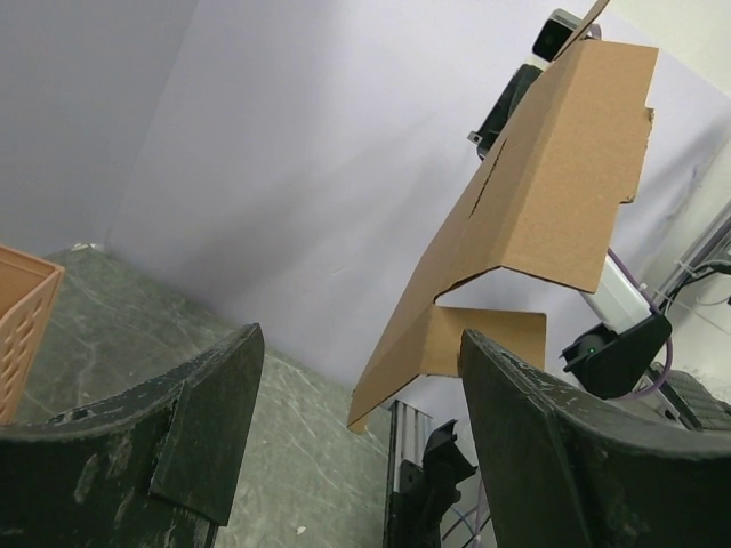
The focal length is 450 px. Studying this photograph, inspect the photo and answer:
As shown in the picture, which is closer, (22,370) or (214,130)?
(22,370)

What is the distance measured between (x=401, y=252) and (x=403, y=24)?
1.363 ft

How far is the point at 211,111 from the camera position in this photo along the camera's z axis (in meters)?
0.851

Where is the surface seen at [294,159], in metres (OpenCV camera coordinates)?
(-0.136, -0.228, 0.863)

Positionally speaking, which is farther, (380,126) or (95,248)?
(95,248)

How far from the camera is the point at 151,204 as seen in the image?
0.907 metres

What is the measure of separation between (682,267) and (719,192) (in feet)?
0.587

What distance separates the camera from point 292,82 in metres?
0.827

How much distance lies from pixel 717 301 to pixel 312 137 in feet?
3.031

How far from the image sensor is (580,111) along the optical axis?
0.161m

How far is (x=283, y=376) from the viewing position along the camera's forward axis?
853 mm

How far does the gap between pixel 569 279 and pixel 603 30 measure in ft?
2.965

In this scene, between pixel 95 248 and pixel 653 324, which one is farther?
pixel 95 248

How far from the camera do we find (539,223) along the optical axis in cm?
13.9

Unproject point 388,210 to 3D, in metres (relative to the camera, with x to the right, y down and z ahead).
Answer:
(0.048, -0.130, 0.877)

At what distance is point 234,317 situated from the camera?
95.8cm

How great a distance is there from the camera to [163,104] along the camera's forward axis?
85.4 cm

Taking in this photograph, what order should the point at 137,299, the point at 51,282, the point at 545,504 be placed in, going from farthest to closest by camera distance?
the point at 137,299, the point at 51,282, the point at 545,504

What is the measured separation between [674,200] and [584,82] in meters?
0.882

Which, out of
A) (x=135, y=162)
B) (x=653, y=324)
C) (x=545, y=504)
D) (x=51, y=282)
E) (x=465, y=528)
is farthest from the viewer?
(x=135, y=162)

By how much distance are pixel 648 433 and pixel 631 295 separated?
1.851ft

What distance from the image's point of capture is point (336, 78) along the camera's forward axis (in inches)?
32.28

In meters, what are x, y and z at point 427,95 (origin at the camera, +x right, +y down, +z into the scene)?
(0.116, -0.334, 0.818)
